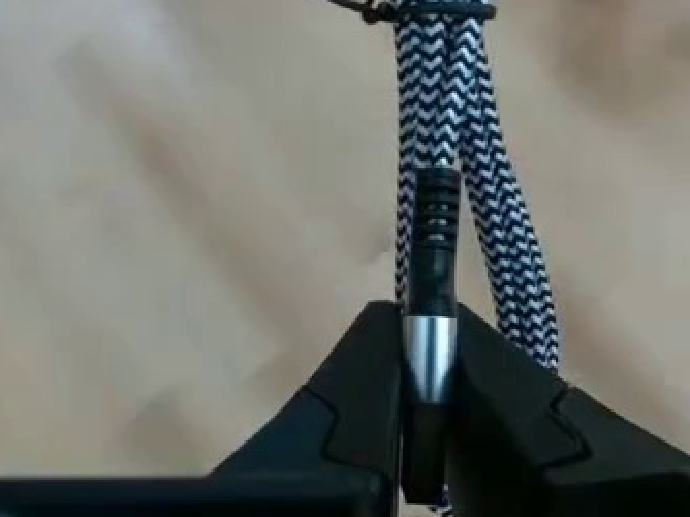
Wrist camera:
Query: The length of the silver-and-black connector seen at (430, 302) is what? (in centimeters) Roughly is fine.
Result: about 4 cm
